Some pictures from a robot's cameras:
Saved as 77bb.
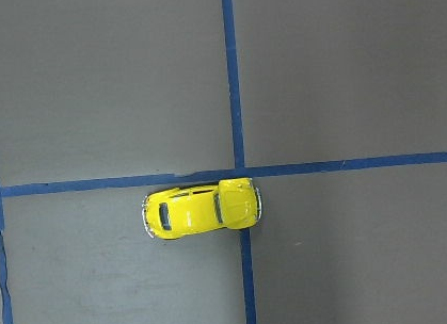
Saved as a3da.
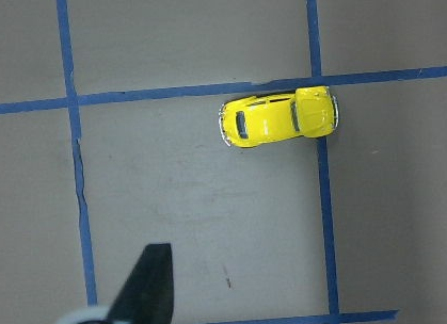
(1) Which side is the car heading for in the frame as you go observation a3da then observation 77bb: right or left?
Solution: left
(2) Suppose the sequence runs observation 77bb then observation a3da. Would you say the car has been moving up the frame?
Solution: yes
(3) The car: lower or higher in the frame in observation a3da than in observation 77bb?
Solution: higher
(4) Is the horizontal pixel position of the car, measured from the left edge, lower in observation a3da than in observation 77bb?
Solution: no
